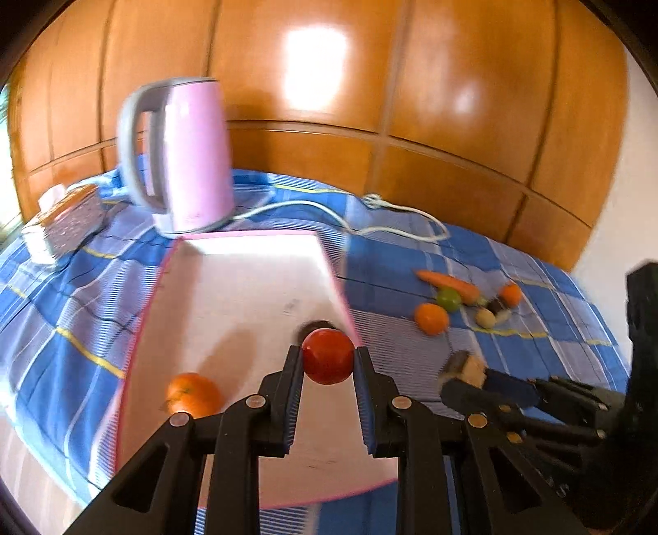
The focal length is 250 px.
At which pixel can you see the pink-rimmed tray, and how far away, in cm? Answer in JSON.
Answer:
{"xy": [230, 296], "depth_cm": 26.1}

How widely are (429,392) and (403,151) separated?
17.85 inches

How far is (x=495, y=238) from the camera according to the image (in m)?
0.545

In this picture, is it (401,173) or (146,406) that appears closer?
(146,406)

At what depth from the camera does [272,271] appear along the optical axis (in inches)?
11.90

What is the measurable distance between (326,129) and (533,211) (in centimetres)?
55.6

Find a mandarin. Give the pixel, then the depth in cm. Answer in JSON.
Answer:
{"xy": [193, 392], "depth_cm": 14.1}

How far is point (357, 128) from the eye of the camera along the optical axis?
0.432 meters

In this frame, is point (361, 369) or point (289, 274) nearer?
point (361, 369)

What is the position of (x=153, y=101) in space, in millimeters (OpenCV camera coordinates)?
(-213, -228, 192)

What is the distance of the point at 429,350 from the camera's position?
25.1 centimetres

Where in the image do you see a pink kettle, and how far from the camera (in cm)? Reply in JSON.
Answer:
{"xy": [181, 156], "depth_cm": 26.6}

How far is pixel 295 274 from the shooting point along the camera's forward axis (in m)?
0.303

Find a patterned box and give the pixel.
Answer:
(68, 215)

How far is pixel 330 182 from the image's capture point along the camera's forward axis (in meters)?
0.507

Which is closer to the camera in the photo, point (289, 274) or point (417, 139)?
point (289, 274)

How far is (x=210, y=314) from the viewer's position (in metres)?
0.237

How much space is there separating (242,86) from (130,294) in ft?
1.462

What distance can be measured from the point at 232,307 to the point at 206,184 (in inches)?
7.76

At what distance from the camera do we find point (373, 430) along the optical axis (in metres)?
0.068

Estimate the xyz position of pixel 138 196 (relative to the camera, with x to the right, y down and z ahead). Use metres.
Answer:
(-0.239, -0.115, 0.241)

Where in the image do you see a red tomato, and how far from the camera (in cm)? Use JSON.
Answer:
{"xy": [329, 356], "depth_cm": 11.6}
